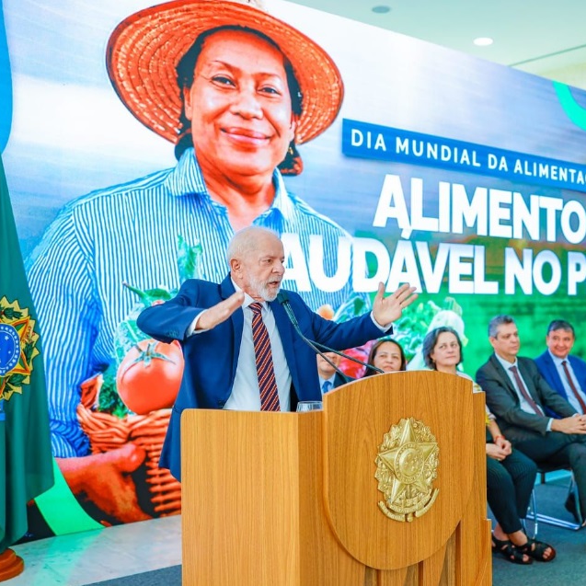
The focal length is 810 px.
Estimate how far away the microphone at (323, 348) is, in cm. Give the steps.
Edges: (279, 294), (380, 373)
Actual size across the view ≈ 38.3 cm
Size in pixels = √((380 − 279)² + (373 − 294)²) = 128 px
Depth = focal length × actual size / size in pixels = 810 × 38.3 / 128 = 242.4 cm
